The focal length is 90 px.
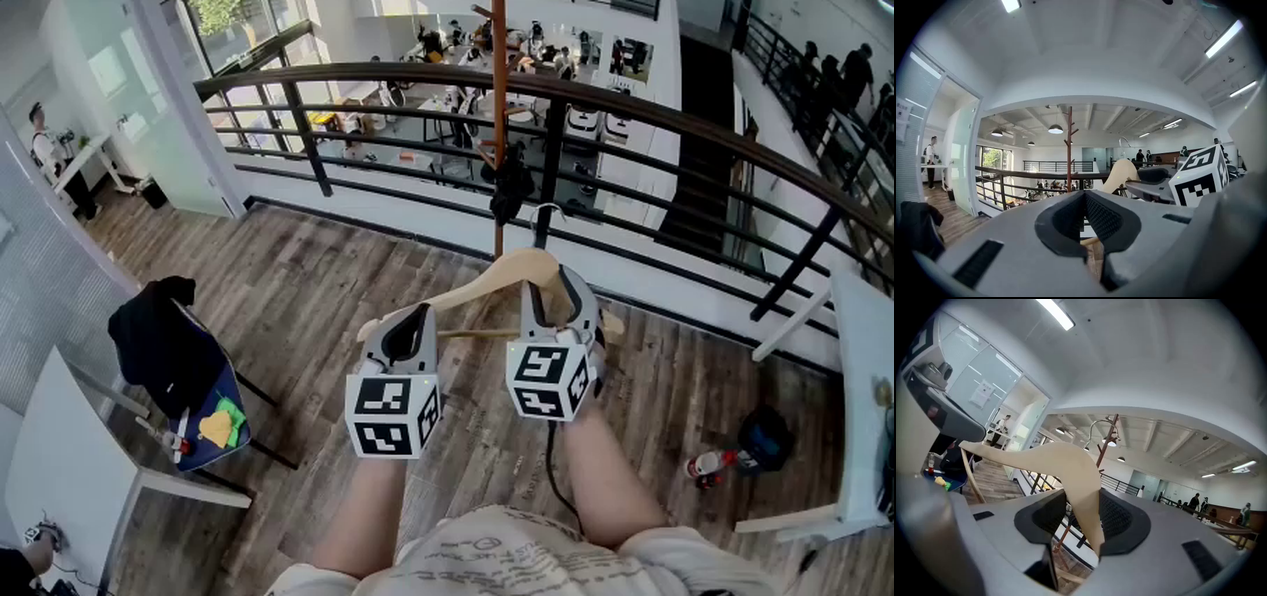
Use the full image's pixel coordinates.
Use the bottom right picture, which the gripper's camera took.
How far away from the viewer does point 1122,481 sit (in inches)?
239.10

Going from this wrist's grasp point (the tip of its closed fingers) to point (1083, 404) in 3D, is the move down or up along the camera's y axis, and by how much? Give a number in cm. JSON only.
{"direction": "up", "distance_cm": 95.8}

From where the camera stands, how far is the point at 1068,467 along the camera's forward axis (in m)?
0.108

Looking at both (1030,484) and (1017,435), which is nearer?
(1030,484)

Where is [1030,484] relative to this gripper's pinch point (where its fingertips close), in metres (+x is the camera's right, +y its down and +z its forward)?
(-1.238, 0.860, 1.719)

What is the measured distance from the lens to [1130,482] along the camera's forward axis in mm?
5789

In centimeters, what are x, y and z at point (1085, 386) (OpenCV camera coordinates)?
(7.4, -156.1, 204.2)

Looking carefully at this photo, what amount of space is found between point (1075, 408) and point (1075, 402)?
17.3 cm

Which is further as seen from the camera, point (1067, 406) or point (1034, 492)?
point (1067, 406)

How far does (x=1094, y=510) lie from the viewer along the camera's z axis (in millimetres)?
99

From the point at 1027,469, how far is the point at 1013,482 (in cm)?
262.7

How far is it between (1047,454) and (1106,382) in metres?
2.239

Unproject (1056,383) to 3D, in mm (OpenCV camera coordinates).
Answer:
(-776, -1903, 2289)

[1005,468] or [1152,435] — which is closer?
[1005,468]

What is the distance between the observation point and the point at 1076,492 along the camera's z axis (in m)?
0.100

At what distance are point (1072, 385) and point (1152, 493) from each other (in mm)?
7826

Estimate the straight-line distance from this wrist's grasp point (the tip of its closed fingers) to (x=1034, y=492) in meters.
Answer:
2.125

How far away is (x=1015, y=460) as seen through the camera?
110 mm

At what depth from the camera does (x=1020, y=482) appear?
6.280 feet

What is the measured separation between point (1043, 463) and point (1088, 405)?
178.4 centimetres

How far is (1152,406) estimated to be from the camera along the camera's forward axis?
39.99 inches

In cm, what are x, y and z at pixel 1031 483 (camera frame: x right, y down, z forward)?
(-129.0, 91.3, 192.5)

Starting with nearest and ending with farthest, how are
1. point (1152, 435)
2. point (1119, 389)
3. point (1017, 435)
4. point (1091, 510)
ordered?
1. point (1091, 510)
2. point (1119, 389)
3. point (1017, 435)
4. point (1152, 435)

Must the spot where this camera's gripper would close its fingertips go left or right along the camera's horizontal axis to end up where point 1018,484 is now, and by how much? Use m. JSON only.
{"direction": "left", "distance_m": 1.650}

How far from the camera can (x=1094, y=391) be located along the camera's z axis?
178.2 centimetres

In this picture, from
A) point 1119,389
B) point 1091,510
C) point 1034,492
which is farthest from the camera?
point 1034,492

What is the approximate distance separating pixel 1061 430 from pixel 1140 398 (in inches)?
165.58
